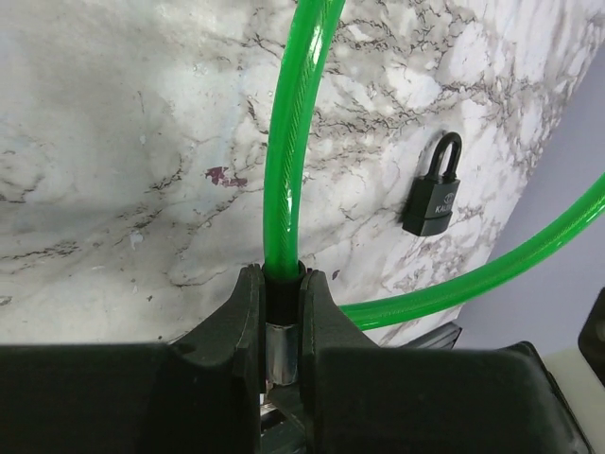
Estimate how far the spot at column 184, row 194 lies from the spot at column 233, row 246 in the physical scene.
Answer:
47 mm.
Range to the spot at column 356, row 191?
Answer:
268 mm.
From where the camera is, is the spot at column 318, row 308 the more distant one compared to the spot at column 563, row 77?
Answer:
No.
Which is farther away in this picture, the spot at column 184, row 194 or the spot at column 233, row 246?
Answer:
The spot at column 233, row 246.
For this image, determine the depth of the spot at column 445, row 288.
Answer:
177 mm.
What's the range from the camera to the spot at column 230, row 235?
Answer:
202 mm.
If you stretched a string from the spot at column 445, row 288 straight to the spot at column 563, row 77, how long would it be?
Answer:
478 mm.
